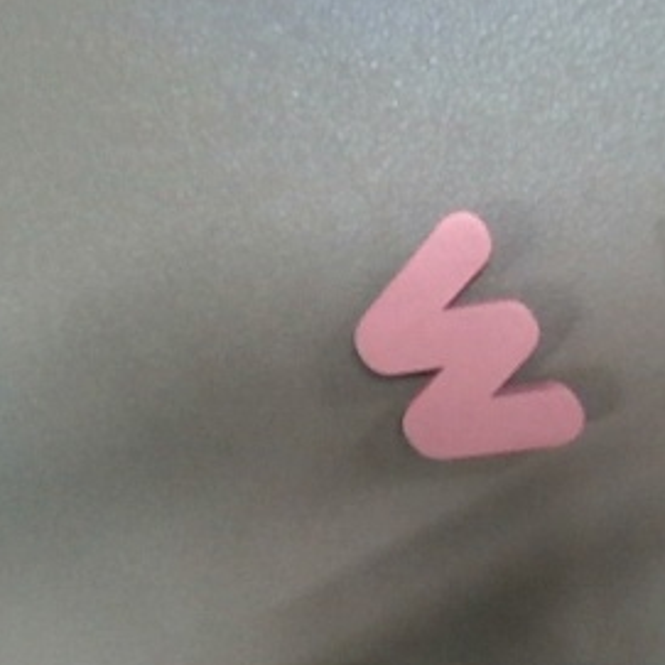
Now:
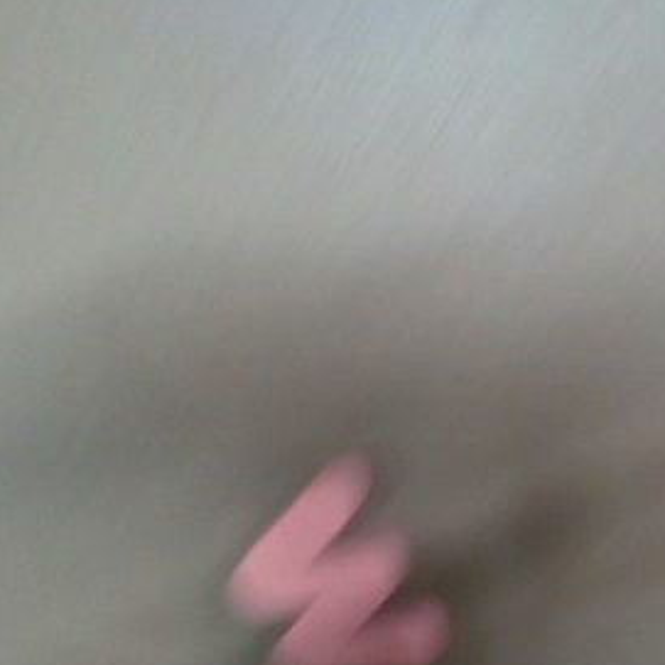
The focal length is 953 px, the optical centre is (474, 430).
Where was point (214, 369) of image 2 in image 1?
[311, 124]
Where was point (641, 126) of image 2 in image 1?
out of view
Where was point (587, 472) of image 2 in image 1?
out of view
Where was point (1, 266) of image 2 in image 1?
[74, 17]
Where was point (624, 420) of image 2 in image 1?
out of view
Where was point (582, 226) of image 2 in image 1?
out of view
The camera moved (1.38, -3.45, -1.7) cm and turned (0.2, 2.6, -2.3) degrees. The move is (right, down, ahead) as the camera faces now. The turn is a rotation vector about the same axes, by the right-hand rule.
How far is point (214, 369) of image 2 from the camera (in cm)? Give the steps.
In image 1: (311, 124)
Lens distortion: small
Without the rotation = (311, 124) rotated by (-0.2, -2.6, 2.3) degrees = (279, 118)
Disparity in y = 118 - 369 = -251 px
Pixels from centre = 118 - 430 = -312 px
Depth = (focal length * move down - pixels from centre * move ahead) / disparity = (953 * (-3.45) - (-312) * (-1.7)) / (-251) = (-3287.85 - 530.4) / (-251) = -3818.25 / (-251) = 15.2 cm
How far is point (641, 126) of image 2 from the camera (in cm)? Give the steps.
In image 1: out of view, so can't triangulate
Depth: about 14.7 cm
